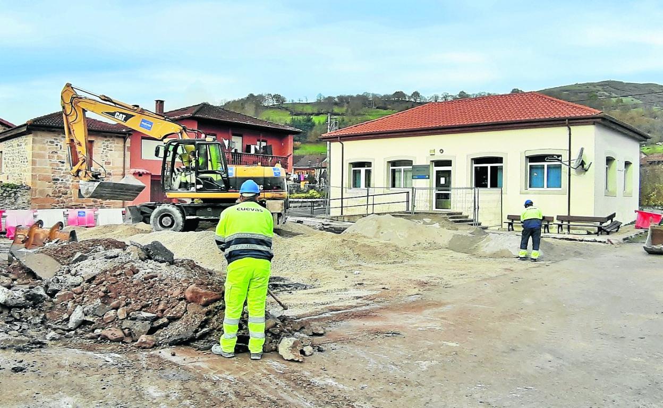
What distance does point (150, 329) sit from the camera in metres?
6.29

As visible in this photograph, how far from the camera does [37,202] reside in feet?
87.3

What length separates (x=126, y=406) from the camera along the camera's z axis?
14.6ft

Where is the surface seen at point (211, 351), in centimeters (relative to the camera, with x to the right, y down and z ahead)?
(-127, 157, 596)

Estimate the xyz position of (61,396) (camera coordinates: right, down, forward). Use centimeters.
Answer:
(-221, 158, 460)

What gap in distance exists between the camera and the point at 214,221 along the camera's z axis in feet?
55.7

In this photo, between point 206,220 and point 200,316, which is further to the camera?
point 206,220

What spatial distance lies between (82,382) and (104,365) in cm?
48

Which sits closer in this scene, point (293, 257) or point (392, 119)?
point (293, 257)

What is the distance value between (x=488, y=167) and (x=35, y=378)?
20.9m

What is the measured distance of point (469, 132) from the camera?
23500 millimetres

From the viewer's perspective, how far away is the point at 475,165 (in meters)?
23.8

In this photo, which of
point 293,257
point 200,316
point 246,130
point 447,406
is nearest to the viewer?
point 447,406

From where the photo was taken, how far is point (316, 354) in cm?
602

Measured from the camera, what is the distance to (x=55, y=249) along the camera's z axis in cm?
952

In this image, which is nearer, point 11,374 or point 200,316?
point 11,374

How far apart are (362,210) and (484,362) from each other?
778 inches

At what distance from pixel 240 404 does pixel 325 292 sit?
5244 millimetres

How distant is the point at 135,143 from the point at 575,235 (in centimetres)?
2385

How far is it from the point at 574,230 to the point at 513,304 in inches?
534

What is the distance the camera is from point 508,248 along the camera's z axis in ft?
51.2

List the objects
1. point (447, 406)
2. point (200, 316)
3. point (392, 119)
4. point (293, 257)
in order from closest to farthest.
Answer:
point (447, 406)
point (200, 316)
point (293, 257)
point (392, 119)

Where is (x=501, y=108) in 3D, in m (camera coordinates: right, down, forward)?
(7.40, -4.18, 24.44)
